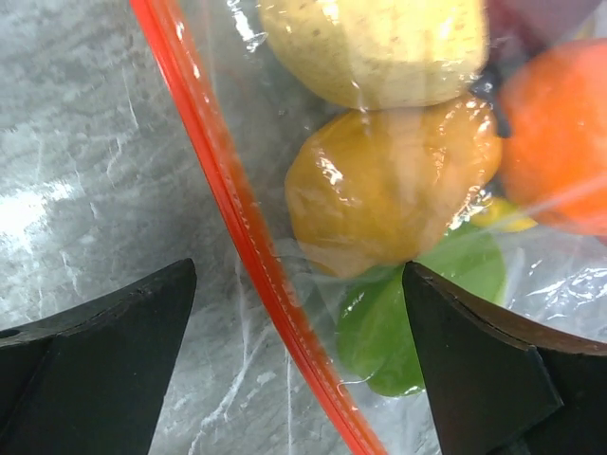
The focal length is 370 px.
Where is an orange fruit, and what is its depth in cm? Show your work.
Pixel: (553, 171)
Edges: (553, 48), (553, 226)
Size in the image = 226 − 48 = 178 px
Physical size ≈ 7.0 cm
Depth = focal length × physical size / size in the image = 370 × 7.0 / 178 = 14.6 cm
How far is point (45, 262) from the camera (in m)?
0.135
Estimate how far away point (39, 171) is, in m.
0.131
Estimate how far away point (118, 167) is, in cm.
14.1
